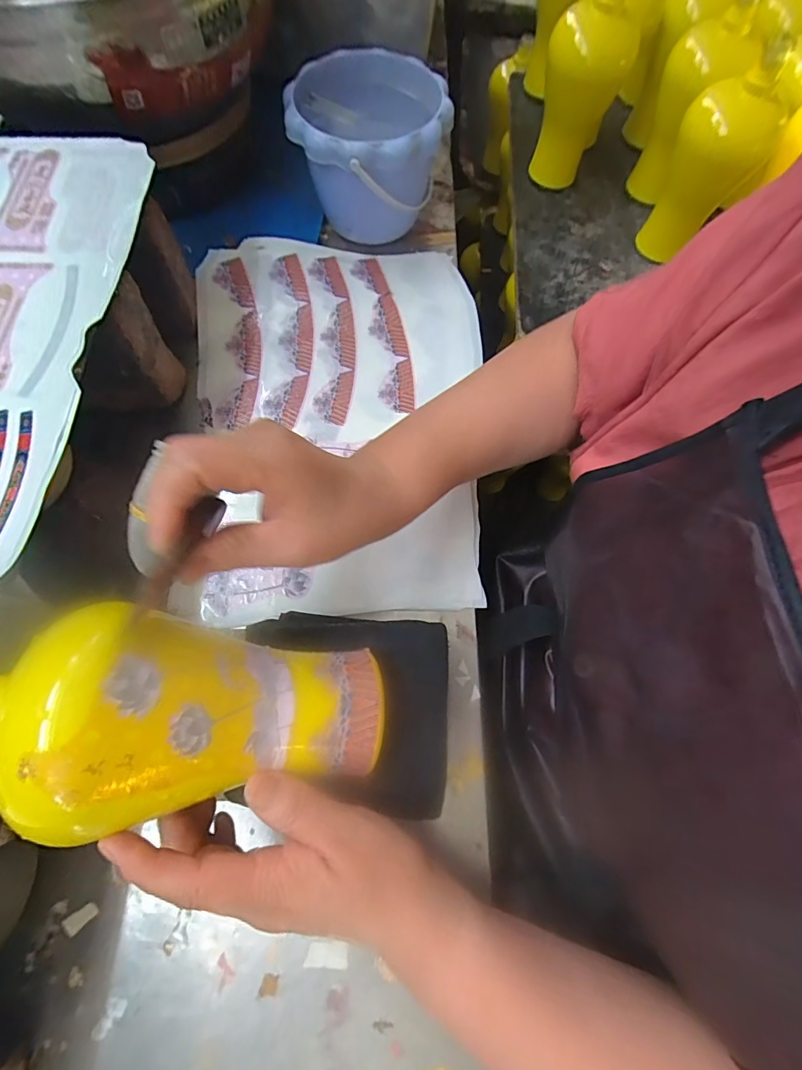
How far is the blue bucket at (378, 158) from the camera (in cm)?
47.9
